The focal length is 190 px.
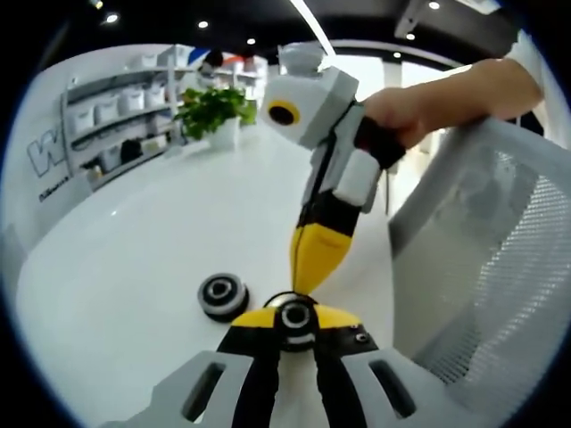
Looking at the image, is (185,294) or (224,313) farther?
(185,294)

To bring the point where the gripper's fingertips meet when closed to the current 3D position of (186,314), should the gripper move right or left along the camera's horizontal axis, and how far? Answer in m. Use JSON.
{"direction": "left", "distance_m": 0.097}

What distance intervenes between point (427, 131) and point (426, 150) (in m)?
4.825

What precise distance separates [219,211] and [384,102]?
0.872 feet

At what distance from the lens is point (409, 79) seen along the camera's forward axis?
3.051m

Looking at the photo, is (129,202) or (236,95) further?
(236,95)

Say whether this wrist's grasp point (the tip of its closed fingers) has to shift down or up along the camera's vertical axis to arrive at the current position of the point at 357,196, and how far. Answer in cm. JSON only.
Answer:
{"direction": "up", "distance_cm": 7.2}

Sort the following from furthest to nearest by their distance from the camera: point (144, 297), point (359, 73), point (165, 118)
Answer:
1. point (359, 73)
2. point (165, 118)
3. point (144, 297)

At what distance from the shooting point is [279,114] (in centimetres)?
13.9

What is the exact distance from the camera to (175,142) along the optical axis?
6.831ft

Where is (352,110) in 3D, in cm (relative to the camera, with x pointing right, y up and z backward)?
(4.4, 7.9, -11.6)

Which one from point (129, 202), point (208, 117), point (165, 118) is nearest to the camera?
point (129, 202)

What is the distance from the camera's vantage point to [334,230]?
4.33 inches

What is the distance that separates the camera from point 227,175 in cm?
43.4

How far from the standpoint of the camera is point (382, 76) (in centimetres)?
331.8

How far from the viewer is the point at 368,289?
0.504 ft

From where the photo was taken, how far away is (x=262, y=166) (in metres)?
0.469

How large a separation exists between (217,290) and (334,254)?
0.098 m

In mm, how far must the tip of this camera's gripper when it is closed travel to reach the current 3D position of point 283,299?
22

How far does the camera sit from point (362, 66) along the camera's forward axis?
3.364 m

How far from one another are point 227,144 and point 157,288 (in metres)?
0.697

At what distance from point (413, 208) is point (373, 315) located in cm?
16.0

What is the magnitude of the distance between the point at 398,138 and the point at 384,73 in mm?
5197

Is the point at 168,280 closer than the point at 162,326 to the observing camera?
No

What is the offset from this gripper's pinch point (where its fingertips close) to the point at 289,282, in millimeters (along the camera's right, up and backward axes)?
(-5, 0, -53)

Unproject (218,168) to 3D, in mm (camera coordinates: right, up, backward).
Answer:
(-209, 145, -499)

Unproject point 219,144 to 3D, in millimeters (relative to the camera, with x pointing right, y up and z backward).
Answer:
(-307, 317, -718)
